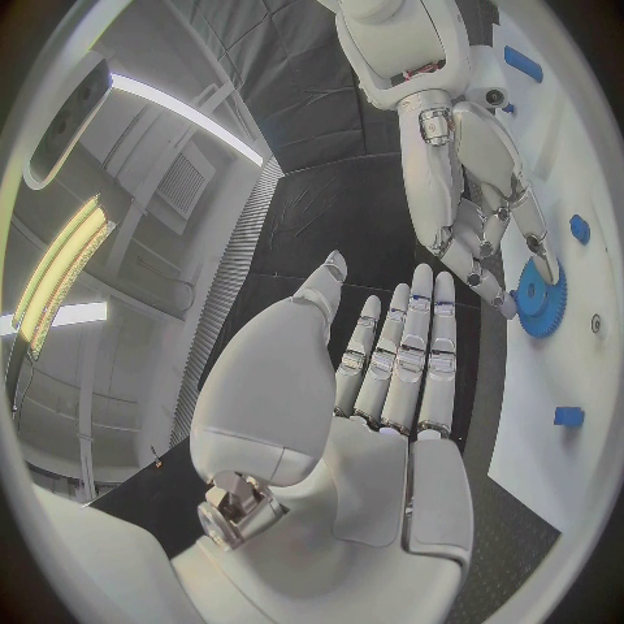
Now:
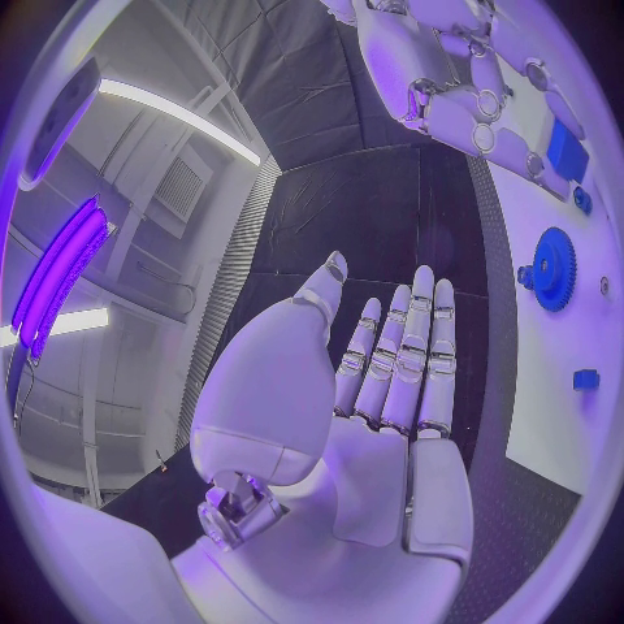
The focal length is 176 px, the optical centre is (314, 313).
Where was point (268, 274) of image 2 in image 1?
[267, 276]
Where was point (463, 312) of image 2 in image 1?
[460, 320]
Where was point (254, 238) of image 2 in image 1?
[254, 238]
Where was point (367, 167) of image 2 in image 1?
[368, 172]
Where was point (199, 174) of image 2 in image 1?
[202, 172]
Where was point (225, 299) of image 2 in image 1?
[223, 298]
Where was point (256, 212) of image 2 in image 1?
[257, 213]
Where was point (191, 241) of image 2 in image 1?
[192, 238]
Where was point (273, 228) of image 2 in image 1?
[273, 229]
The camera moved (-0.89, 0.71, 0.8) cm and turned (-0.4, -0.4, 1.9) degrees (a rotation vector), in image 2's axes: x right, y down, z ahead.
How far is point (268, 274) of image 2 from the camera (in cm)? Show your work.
Match in image 1: (267, 276)
Lens distortion: too large to triangulate
Depth by eye ~ 106.1 cm
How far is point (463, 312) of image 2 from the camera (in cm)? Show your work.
Match in image 1: (460, 320)
Lens distortion: too large to triangulate
Depth by eye ~ 51.8 cm
